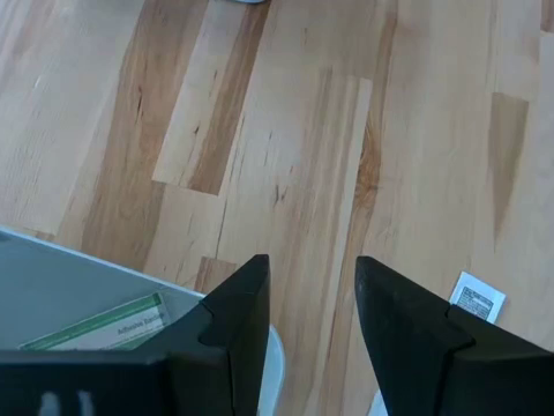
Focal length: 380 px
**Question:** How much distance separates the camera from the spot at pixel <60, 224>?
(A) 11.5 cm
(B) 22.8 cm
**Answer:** B

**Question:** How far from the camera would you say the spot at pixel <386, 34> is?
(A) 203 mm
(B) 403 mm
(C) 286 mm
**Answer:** C

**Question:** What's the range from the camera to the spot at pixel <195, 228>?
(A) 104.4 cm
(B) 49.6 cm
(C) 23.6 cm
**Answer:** C

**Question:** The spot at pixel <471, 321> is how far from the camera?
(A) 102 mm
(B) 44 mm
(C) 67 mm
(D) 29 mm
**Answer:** C

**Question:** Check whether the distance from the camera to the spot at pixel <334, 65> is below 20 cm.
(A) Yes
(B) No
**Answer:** B

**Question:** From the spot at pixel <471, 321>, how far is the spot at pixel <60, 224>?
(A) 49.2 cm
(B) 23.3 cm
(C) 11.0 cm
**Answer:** B

